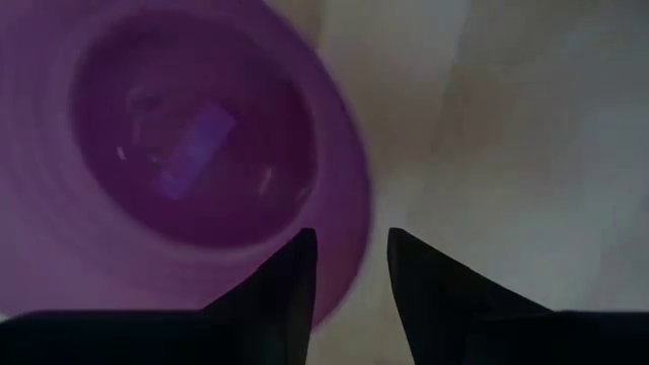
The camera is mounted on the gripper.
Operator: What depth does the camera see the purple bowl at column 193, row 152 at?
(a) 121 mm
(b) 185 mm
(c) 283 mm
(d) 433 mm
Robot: (a) 121 mm
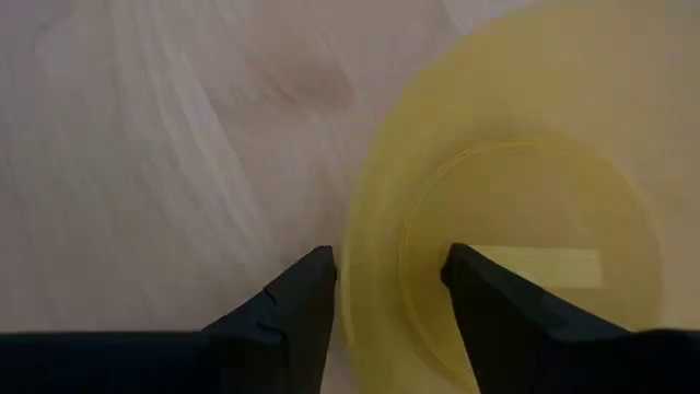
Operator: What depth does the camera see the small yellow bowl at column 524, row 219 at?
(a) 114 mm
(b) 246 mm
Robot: (a) 114 mm
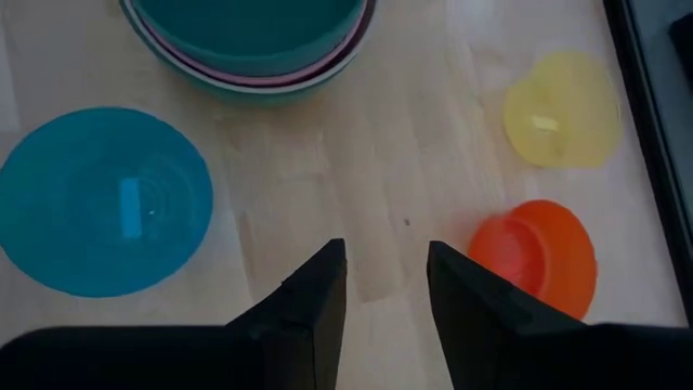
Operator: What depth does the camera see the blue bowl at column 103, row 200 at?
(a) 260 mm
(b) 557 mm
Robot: (a) 260 mm
